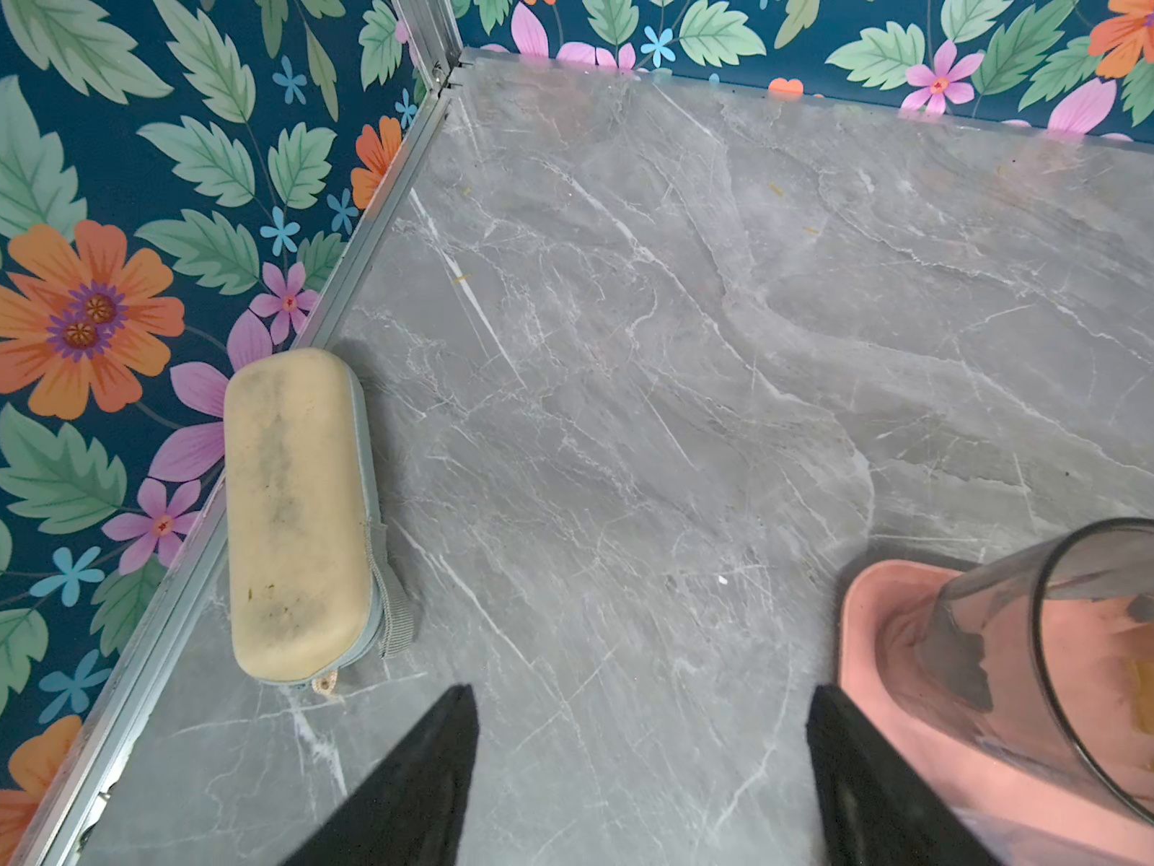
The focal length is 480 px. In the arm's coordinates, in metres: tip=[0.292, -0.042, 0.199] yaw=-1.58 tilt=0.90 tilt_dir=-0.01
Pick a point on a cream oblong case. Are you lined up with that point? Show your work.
Cream oblong case: at (316, 600)
Where the gripper would land if it went straight down: (642, 694)
Gap right in the image ≈ -0.162 m
Gap up in the image ≈ 0.044 m
Image right, in the arm's axes = (cos(yaw), sin(yaw)) = (cos(-1.58), sin(-1.58)) = (-0.009, -1.000)
Image up, in the arm's axes = (-sin(yaw), cos(yaw)) = (1.000, -0.009)
Move = gap right * image right + gap up * image up = -0.162 * (-0.009, -1.000) + 0.044 * (1.000, -0.009) = (0.045, 0.162) m
Goal = tip + move = (0.292, -0.042) + (0.045, 0.162) = (0.337, 0.120) m
Length of the move = sqrt(0.045^2 + 0.162^2) = 0.168 m
Lined up (within 0.02 m)? 0.168 >= 0.02, so no
